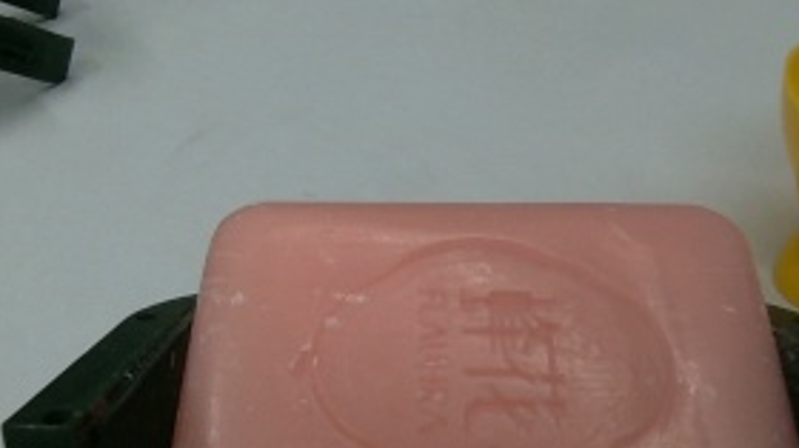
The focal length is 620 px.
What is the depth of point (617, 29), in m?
0.262
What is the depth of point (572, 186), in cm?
21.3
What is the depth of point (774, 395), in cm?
7.7
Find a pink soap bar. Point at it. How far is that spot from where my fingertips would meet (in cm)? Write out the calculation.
Where the fingertips would meet: at (461, 355), depth ≈ 11.2 cm
Pink soap bar: at (486, 418), depth ≈ 7.4 cm
Ahead = object depth - fingertip depth = 7.4 - 11.2 = -3.8 cm
Right of the fingertips ≈ 0.0 cm
Down from the fingertips ≈ 0.5 cm
Distance = √(ahead² + right² + down²) = √((-3.8)² + 0.0² + 0.5²) = 3.8 cm
